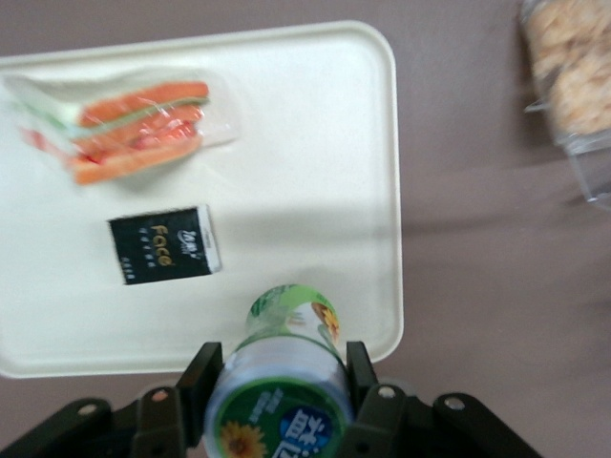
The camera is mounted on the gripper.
Operator: Where in the image can you see the green gum?
Robot: 282,373
Operator: In this picture, how far from the camera is pixel 229,153? Give it in cm.
Robot: 29.2 cm.
Operator: Estimate depth: the cream tray at 315,125. Give it in cm.
Robot: 28.3 cm.
Operator: At which pixel can you see the small black packet, and how far away, in cm?
Robot: 164,244, 28.1 cm
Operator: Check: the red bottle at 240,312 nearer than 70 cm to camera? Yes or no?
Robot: No red bottle visible.
